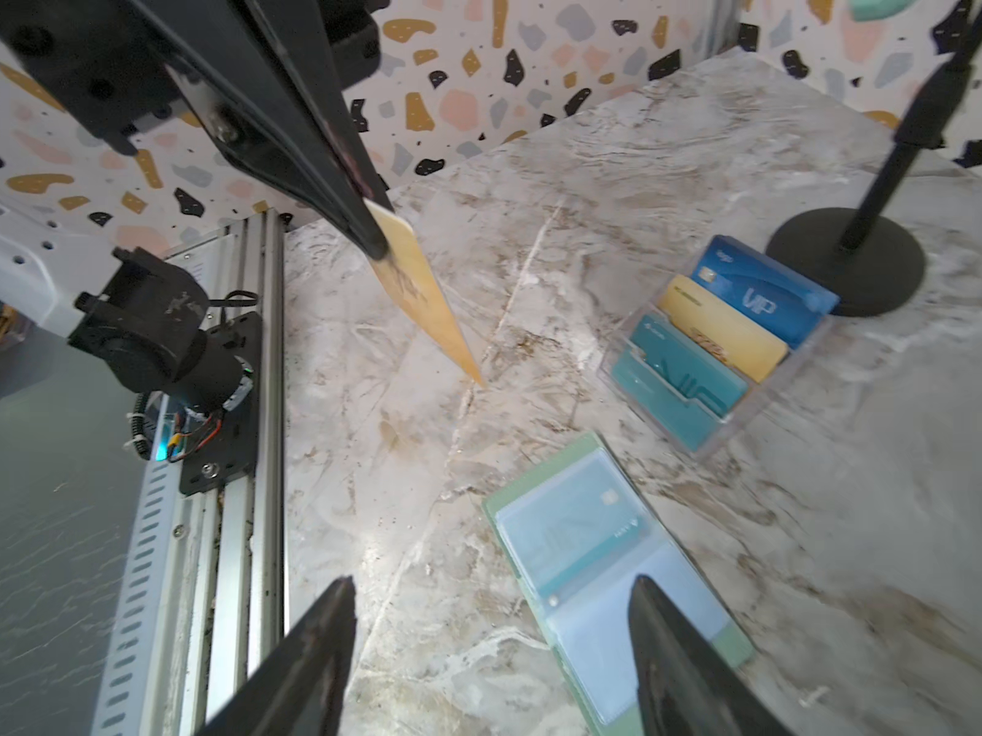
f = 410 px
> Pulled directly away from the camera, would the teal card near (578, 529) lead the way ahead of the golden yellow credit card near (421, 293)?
Yes
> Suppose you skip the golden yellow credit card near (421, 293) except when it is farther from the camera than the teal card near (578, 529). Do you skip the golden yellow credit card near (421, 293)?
Yes
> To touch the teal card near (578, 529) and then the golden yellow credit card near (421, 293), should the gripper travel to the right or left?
Left
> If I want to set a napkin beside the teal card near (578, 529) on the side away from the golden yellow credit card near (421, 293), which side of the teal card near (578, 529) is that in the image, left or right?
Right
